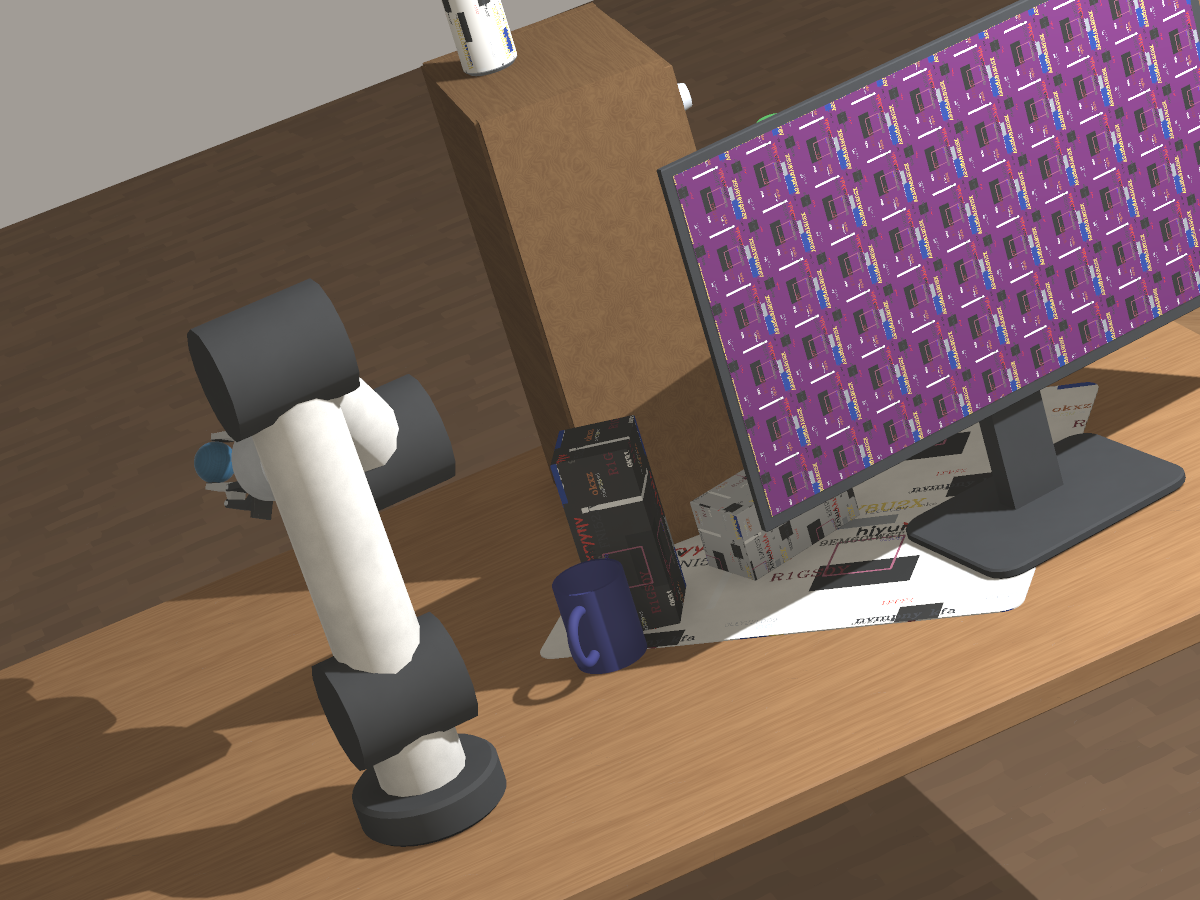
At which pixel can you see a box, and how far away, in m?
(620, 513), 2.951 m

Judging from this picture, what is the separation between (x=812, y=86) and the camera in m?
6.692

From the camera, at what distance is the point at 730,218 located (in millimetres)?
2759

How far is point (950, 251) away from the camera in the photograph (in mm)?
2874

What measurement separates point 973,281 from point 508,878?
675 mm

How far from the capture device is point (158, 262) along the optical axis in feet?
22.491

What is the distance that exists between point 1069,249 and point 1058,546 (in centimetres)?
26.6

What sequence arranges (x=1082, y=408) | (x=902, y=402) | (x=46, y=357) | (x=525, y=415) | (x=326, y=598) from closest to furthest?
(x=326, y=598) < (x=902, y=402) < (x=1082, y=408) < (x=525, y=415) < (x=46, y=357)

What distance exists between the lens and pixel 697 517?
3058 millimetres

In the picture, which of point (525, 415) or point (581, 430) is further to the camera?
point (525, 415)

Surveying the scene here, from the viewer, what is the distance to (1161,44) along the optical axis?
9.613ft

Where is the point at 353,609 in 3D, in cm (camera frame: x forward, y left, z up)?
(270.4, 20.2, -13.1)

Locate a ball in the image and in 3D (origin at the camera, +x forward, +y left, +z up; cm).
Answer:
[214,462], at (306.1, 35.8, -1.2)

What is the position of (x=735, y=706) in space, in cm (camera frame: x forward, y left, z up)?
(282.7, -11.6, -22.0)

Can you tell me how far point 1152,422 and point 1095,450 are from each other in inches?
3.16

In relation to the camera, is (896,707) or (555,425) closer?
(896,707)

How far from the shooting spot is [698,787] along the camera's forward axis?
272.0cm

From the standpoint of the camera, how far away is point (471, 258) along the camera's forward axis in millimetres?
6337

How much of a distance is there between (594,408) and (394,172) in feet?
12.919
